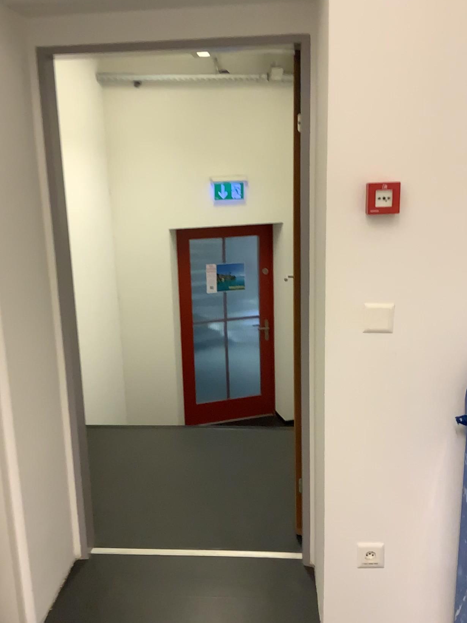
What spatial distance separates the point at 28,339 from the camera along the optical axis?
2.07 metres

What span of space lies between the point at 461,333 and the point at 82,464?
1.63 m

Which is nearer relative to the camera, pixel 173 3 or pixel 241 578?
pixel 173 3

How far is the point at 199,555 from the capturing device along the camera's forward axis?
254cm

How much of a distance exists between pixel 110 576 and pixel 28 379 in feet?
3.01

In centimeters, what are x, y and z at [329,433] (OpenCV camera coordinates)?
(31, 39, 194)

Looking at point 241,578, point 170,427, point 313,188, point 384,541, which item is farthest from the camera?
point 170,427

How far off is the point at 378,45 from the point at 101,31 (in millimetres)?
970

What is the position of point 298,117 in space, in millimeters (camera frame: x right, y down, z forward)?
(232, -691, 2153)

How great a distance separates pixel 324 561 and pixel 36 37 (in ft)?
6.72

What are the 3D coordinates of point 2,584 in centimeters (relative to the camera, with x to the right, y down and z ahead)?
(-78, 92, 203)

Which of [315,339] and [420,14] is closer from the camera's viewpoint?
[420,14]

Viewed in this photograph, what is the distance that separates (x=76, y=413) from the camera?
2447 mm

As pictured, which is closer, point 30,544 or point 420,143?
point 420,143

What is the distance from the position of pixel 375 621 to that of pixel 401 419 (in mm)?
715

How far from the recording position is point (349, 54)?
1653 mm

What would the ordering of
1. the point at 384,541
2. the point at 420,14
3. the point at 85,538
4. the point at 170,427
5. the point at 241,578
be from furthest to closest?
the point at 170,427 > the point at 85,538 > the point at 241,578 > the point at 384,541 > the point at 420,14

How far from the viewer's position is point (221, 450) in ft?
11.6

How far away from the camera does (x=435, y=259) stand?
1755 mm

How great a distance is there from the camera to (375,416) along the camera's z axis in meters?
1.87

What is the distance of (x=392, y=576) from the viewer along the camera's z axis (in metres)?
2.00

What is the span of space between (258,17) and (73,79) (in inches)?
132

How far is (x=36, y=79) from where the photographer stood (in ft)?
6.84
